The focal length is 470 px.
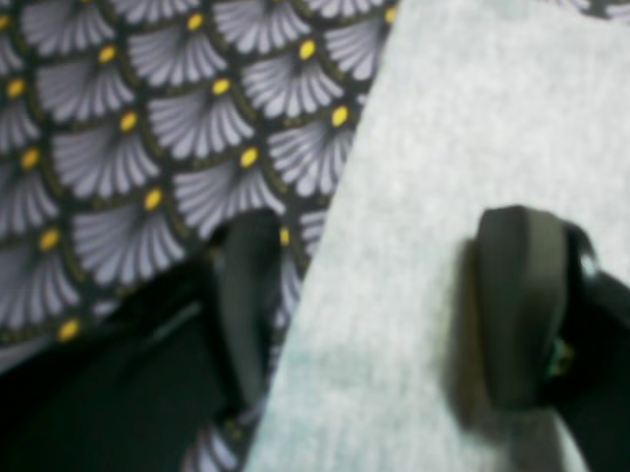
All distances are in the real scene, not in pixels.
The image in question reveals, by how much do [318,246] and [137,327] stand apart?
0.185 ft

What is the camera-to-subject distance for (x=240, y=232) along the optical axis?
0.312ft

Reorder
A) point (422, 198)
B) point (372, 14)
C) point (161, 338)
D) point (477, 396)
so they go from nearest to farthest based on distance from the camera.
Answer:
point (161, 338)
point (477, 396)
point (422, 198)
point (372, 14)

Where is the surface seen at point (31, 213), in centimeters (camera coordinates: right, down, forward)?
(-7.7, -0.6, 14.2)

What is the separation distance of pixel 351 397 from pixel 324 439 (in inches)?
0.43

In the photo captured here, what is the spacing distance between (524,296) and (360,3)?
0.372 ft

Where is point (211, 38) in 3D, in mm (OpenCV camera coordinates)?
(-31, -61, 157)

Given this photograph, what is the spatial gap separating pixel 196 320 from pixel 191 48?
0.342 feet

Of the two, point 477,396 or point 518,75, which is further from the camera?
point 518,75

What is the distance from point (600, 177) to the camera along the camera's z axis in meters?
0.115

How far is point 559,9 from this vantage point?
139mm

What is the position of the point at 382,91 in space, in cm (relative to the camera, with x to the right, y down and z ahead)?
(2.0, -4.1, 13.7)

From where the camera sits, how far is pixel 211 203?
0.439 ft

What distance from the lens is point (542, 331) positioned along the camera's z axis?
0.255ft

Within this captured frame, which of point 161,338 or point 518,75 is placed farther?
point 518,75

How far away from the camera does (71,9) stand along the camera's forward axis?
17.2 cm

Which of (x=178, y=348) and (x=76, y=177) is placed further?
(x=76, y=177)

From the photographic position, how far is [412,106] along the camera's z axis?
0.133 m

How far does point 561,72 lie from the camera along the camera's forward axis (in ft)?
0.426

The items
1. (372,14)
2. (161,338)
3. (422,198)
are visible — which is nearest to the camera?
(161,338)

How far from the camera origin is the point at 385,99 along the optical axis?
0.136 meters

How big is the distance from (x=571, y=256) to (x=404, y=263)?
4.4cm

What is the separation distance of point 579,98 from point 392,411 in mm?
100
